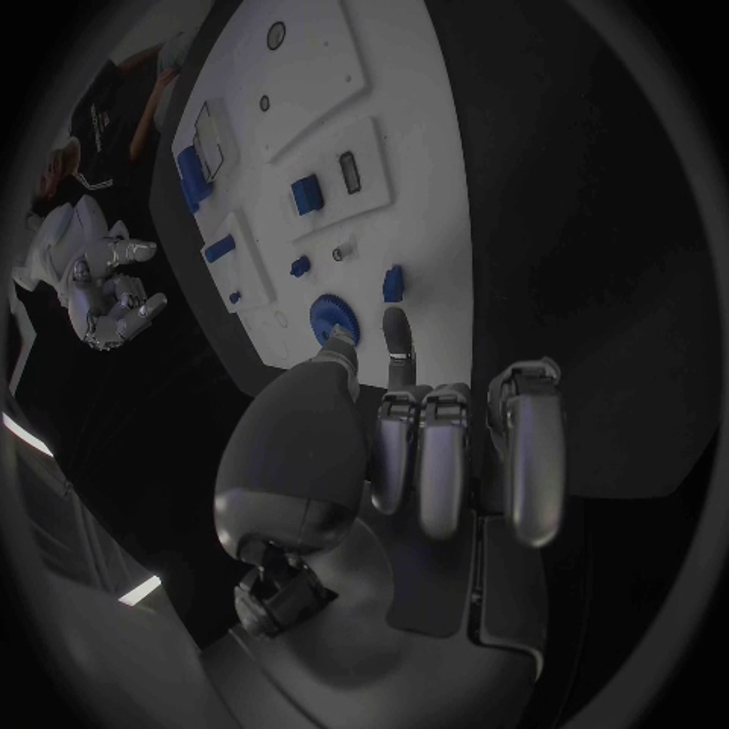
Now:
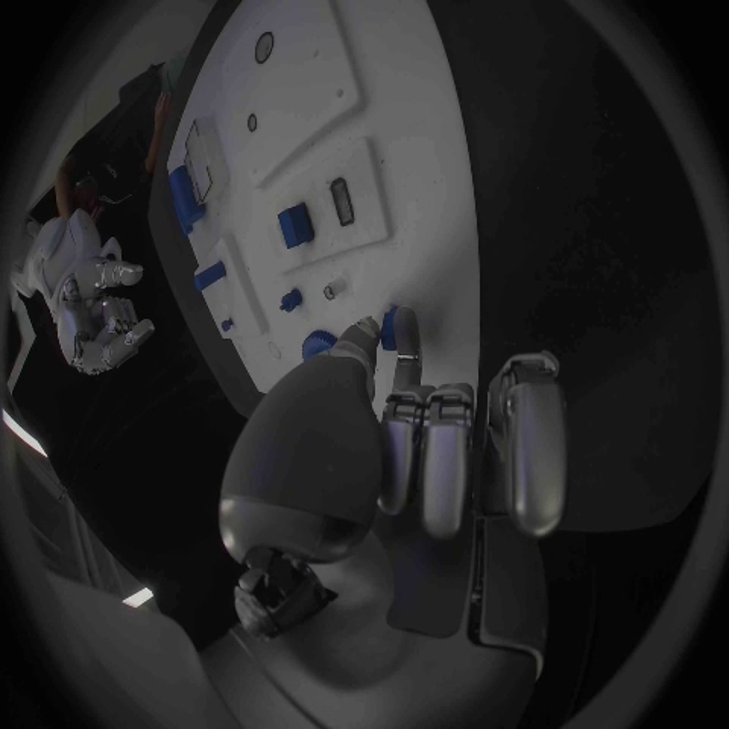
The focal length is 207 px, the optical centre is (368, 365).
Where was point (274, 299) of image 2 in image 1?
[283, 267]
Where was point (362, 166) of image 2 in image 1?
[368, 141]
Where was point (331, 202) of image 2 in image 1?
[340, 173]
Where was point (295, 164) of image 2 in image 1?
[305, 141]
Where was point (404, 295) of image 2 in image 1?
[405, 255]
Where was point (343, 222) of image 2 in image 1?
[351, 190]
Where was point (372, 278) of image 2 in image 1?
[376, 241]
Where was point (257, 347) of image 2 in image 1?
[264, 317]
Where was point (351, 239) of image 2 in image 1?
[358, 205]
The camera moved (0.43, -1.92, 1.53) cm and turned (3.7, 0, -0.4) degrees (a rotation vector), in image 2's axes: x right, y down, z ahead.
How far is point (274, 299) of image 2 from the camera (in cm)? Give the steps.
In image 1: (283, 267)
Lens distortion: too large to triangulate
Depth by eye ~ 21.0 cm
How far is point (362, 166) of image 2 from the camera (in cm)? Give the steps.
In image 1: (368, 141)
Lens distortion: small
Corrected for the turn = (368, 141) rotated by (-3.7, 0, 0.4) degrees = (369, 168)
Disparity in x = 369 - 362 = 7 px, too small to triangulate
Depth by eye ~ 9.9 cm
